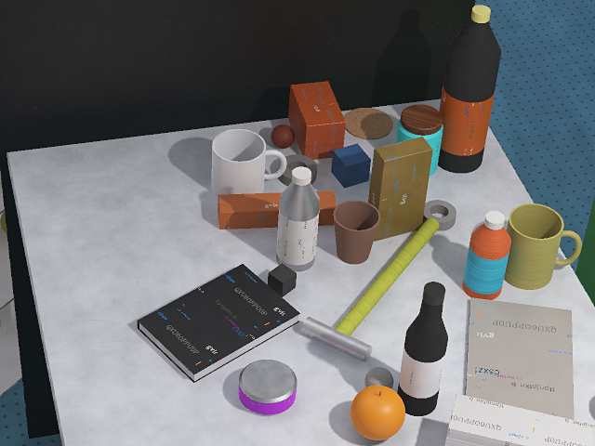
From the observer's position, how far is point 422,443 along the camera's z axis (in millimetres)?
2100

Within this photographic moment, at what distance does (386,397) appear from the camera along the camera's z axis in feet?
6.78

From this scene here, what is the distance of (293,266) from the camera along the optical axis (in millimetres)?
2344

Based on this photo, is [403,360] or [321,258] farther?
[321,258]

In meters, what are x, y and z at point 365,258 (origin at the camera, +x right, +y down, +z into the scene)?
(0.111, 0.058, 2.375)

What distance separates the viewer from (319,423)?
2119 millimetres

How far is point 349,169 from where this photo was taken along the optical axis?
2.49 metres

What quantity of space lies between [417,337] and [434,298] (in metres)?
0.08

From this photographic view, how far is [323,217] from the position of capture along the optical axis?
2427mm

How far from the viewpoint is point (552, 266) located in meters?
2.34

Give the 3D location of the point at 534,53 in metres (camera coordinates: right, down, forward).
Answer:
(0.701, -0.503, 4.335)

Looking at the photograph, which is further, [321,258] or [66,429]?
[321,258]

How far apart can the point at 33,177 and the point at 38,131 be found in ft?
0.49

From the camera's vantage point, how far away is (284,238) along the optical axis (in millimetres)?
2314

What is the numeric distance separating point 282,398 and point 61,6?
0.80 m

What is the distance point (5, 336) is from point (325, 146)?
115.2 cm

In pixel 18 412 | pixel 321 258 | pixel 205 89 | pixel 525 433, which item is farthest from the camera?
pixel 18 412
